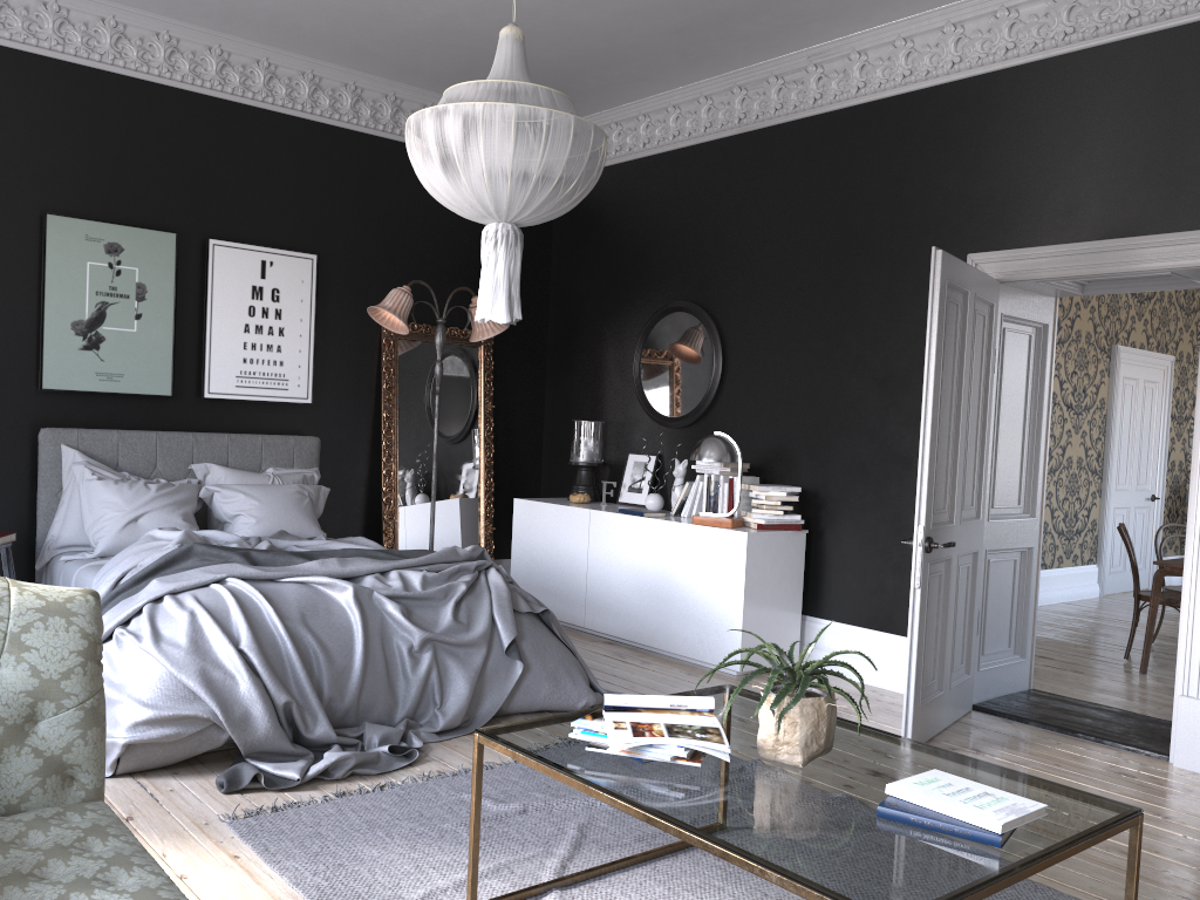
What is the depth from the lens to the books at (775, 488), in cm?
654.6
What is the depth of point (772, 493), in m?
6.556
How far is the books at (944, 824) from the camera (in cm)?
250.3
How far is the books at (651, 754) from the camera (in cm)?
289.9
